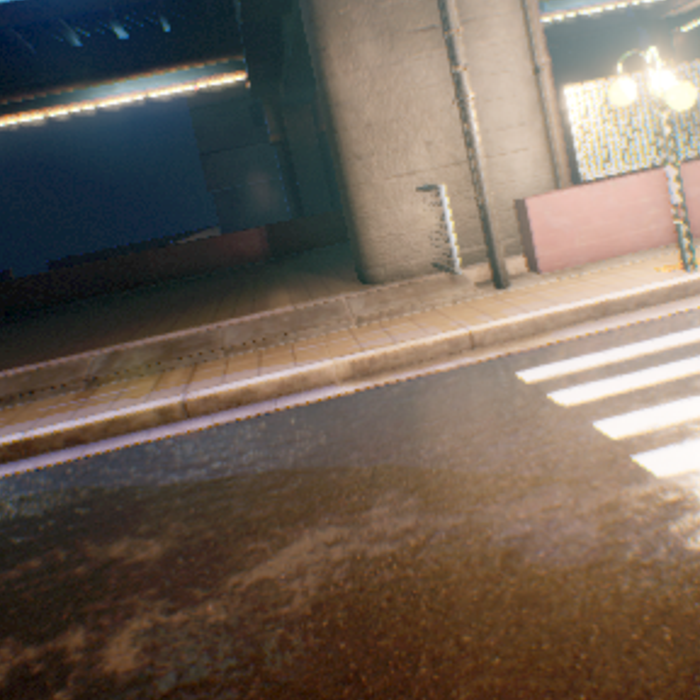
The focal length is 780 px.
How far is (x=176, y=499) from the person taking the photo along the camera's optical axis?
5518mm

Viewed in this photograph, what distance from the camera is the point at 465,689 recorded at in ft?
9.68

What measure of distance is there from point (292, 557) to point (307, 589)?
376 millimetres

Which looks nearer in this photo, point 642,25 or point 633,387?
point 633,387

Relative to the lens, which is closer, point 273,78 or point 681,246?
point 681,246

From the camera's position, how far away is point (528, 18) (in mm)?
11084

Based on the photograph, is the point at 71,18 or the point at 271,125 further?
the point at 271,125

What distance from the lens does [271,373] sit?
7.77m

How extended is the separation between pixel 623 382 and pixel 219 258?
15.3 m

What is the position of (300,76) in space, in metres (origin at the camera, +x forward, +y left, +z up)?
(30.20, 1.98, 11.10)

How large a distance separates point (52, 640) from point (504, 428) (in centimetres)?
300

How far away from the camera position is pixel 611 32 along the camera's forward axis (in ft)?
170

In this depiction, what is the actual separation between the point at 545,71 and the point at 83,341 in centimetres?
808

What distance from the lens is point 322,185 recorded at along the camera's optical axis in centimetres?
4068

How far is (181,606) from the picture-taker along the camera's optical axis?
4030 millimetres

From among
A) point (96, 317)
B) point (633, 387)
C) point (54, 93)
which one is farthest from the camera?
point (54, 93)

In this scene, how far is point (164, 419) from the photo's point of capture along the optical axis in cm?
749

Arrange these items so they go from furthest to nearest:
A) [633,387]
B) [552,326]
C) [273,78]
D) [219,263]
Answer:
[273,78] → [219,263] → [552,326] → [633,387]

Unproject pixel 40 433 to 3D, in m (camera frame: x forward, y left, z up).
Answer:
(7.39, 2.85, -0.72)

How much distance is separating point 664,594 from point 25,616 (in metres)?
3.17

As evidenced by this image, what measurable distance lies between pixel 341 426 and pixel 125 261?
14.8 meters

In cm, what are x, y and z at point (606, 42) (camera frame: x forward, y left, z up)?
(5204, -1809, 2177)

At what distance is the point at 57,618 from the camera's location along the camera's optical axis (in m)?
4.21
